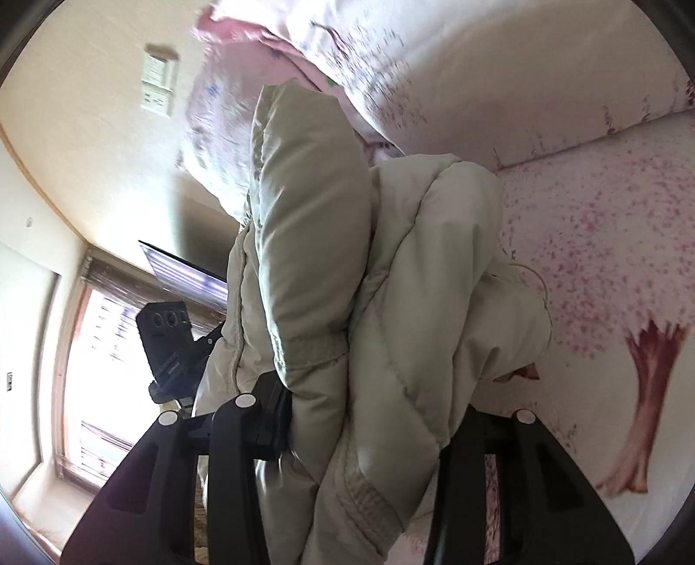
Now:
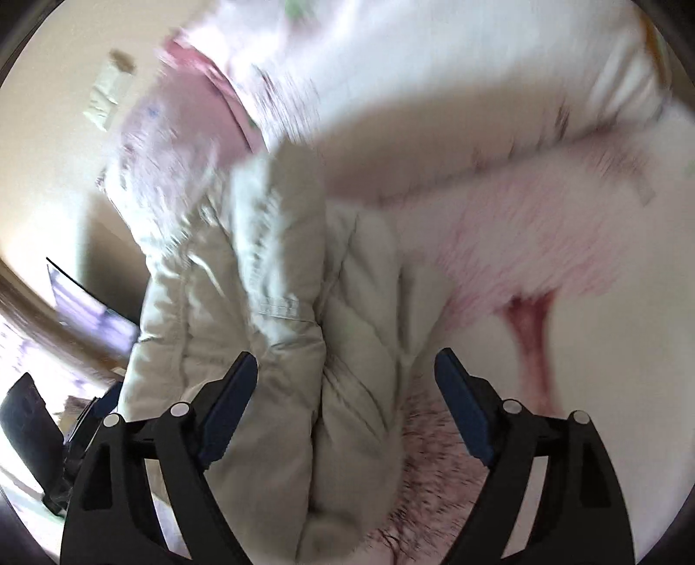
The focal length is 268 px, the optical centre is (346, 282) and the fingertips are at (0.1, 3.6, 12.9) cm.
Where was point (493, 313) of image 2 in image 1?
[626, 341]
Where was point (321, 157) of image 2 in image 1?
[420, 117]
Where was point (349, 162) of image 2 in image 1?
[457, 121]
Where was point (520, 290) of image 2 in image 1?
[658, 316]
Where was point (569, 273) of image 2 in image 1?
out of view
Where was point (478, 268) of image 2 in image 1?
[616, 277]
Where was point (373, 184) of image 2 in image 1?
[487, 146]
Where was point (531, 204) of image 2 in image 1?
[671, 193]
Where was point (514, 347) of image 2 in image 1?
[637, 392]
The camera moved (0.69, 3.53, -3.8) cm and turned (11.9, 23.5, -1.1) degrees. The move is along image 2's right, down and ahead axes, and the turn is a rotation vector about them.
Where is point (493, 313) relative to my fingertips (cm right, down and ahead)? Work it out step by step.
Match in image 1: (626, 341)
Lens distortion: too large to triangulate
Estimated depth ~ 16.1 cm
Right of the camera ~ 10.0 cm
Down from the camera ~ 2.1 cm
From the fingertips = (right, down, depth) - fingertips = (10.0, 2.1, 16.1) - (0.1, 3.6, 12.9) = (9.9, -1.5, 3.2) cm
Between the fingers? no
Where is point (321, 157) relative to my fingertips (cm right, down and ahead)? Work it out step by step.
Match in image 1: (420, 117)
Lens distortion: too large to triangulate
Estimated depth ~ 26.7 cm
Right of the camera ~ -2.7 cm
Down from the camera ~ -13.4 cm
From the fingertips = (right, down, depth) - fingertips = (-2.7, -13.4, 26.7) - (0.1, 3.6, 12.9) = (-2.8, -17.0, 13.8) cm
Between the fingers? no
